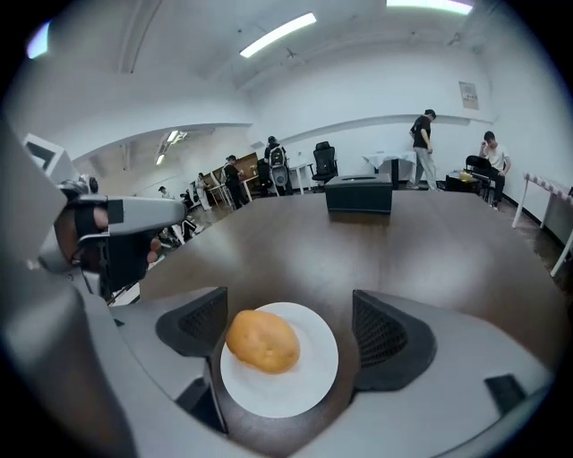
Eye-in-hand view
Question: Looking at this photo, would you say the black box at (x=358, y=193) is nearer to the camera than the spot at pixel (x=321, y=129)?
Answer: Yep

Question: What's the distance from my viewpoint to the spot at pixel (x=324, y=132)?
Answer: Depth: 2.87 m.

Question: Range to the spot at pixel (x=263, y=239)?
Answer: Somewhere near 0.42 m.

